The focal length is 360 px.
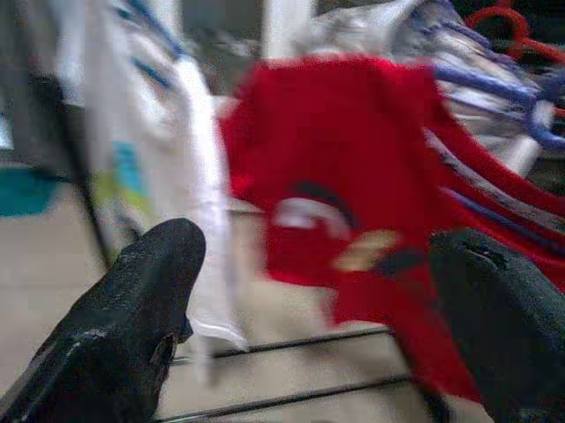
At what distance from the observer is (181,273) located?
0.276 feet

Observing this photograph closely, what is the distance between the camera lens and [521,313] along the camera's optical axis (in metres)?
0.066

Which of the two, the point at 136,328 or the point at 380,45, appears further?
the point at 380,45

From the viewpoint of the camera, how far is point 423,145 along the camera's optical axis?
0.889ft

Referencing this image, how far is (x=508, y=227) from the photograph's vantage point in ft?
0.911

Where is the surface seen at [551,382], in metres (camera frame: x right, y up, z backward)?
(0.045, -0.029, -0.061)

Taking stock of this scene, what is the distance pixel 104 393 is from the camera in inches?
2.39

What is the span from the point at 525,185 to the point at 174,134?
0.296 metres

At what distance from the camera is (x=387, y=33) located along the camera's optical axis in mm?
421

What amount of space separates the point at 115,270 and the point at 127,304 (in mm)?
11

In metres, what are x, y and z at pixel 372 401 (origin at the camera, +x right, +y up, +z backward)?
(0.212, -0.457, -0.866)

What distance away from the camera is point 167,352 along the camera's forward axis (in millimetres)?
76

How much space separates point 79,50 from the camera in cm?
33.8

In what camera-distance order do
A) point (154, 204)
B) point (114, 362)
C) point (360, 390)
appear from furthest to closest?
point (360, 390) → point (154, 204) → point (114, 362)

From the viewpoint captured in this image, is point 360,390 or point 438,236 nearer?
point 438,236

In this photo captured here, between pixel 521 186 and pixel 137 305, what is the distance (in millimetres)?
283

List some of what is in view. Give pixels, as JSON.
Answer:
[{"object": "white garment", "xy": [150, 167]}]
